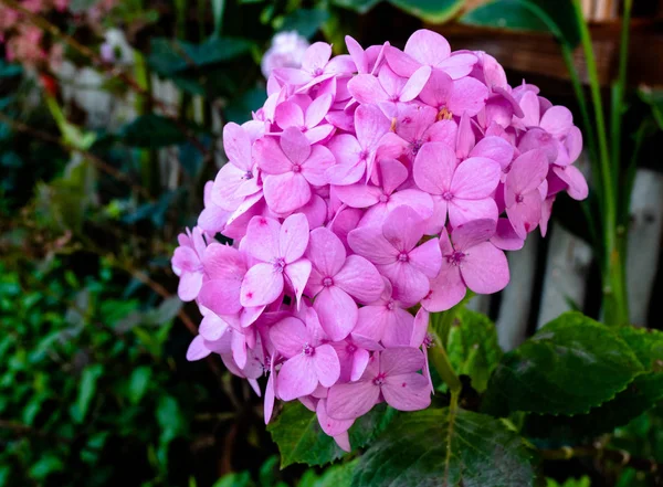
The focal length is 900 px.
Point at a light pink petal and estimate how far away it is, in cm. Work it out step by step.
Position in the image: (407, 392)
Edges: (380, 388), (430, 394)
Apparent size = √((430 − 380)² + (394 − 388)²) = 50 px
Actual size ≈ 1.9 cm
Depth = focal length × actual size ÷ apparent size = 900 × 1.9 ÷ 50 = 34.2 cm
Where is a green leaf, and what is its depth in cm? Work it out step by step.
Position in the image: (562, 369)
Edges: (486, 393), (630, 349)
Apparent size = √((630 − 486)² + (393 − 349)²) = 151 px
Actual size ≈ 6.8 cm
Depth = focal length × actual size ÷ apparent size = 900 × 6.8 ÷ 151 = 40.5 cm
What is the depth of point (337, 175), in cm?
33.1
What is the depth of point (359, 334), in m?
0.324
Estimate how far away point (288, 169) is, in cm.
34.0
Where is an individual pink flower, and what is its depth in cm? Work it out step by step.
Position in the image: (338, 283)
Edges: (326, 229), (349, 332)
Apparent size = √((349 − 326)² + (332 − 229)²) = 106 px
Actual size ≈ 3.9 cm
Depth = focal length × actual size ÷ apparent size = 900 × 3.9 ÷ 106 = 33.1 cm
